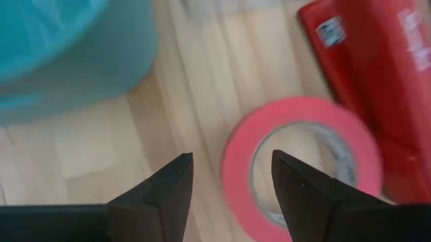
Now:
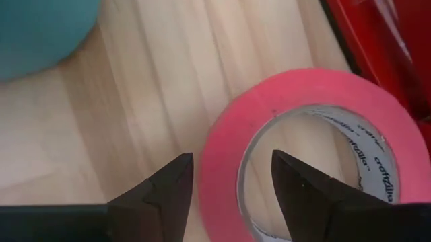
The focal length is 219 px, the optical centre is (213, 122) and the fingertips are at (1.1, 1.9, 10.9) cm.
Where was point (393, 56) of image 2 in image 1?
[358, 88]
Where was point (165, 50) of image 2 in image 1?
[198, 81]
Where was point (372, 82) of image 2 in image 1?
[345, 107]
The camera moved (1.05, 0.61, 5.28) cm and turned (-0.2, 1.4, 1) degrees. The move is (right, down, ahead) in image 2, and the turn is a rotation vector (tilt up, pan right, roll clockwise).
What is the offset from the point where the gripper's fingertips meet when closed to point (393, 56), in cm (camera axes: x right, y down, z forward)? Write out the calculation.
Match in image 1: (358, 88)
Lens distortion: small
With the camera's turn undone = (358, 88) rotated by (0.2, -1.4, -1) degrees = (350, 85)
Parallax in x = 350 - 393 = -43 px
Pixels from centre = 350 - 213 = 137 px
Depth = (focal length * move right - pixels from centre * move ahead) / parallax = (219 * 1.05 - 137 * 5.28) / (-43) = (229.95 - 723.36) / (-43) = -493.41 / (-43) = 11.5 cm
Right of the camera ~ 9.6 cm
Down from the camera ~ -3.5 cm
From the fingertips = (right, down, depth) - fingertips = (9.6, -3.5, 11.5) - (1.1, 1.9, 10.9) = (8.5, -5.4, 0.6) cm
Between the fingers? no
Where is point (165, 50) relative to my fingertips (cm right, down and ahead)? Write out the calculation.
Match in image 1: (198, 81)
Lens distortion: small
With the camera's turn undone = (198, 81) rotated by (0.2, -1.4, -1) degrees = (192, 80)
Parallax in y = 80 - 50 = 30 px
Pixels from centre = 80 - 122 = -42 px
Depth = (focal length * move down - pixels from centre * move ahead) / parallax = (219 * 0.61 - (-42) * 5.28) / 30 = (133.59 - (-221.76)) / 30 = 355.35 / 30 = 11.8 cm
Right of the camera = (x - centre x) * depth / focal length = (165 - 213) * 11.8 / 219 = -2.6 cm
Down from the camera = (y - centre y) * depth / focal length = (50 - 122) * 11.8 / 219 = -3.9 cm
From the fingertips = (right, down, depth) - fingertips = (-2.6, -3.9, 11.8) - (1.1, 1.9, 10.9) = (-3.7, -5.8, 0.9) cm
Between the fingers? no
